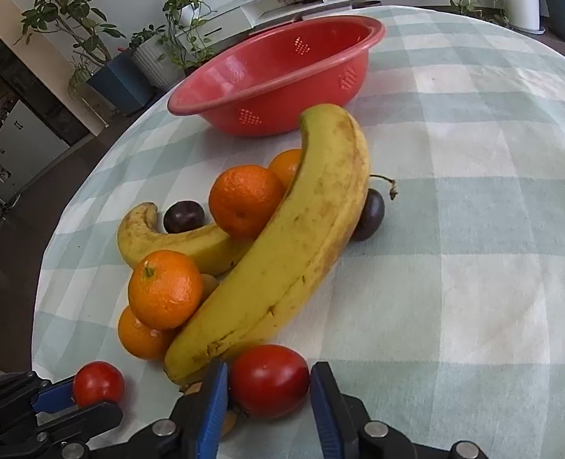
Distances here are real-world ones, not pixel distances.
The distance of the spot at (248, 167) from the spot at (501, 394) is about 15 centimetres.
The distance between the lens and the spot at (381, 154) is 19 centimetres.
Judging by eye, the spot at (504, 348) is 10 centimetres from the camera.
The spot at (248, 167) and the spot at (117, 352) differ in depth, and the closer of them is the spot at (248, 167).
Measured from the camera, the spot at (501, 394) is 9 centimetres away.
